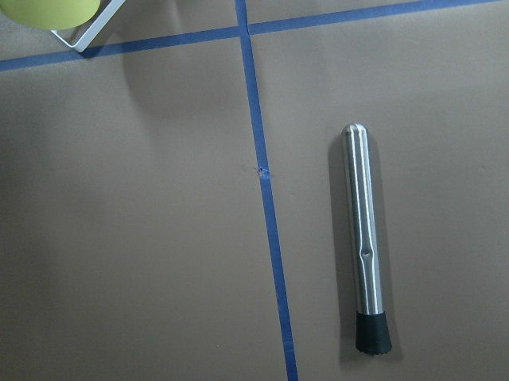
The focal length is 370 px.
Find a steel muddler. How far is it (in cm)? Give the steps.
Position in the image: (365, 239)
Endpoints: (360, 124), (374, 355)
Size in pixels = sqrt((374 - 360)^2 + (355 - 124)^2) = 231 px
True size: about 20.7 cm
Depth = focal length * true size / size in pixels = 370 * 20.7 / 231 = 33.2 cm
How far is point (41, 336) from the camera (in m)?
0.352
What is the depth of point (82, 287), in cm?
35.1
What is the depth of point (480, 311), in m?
0.355
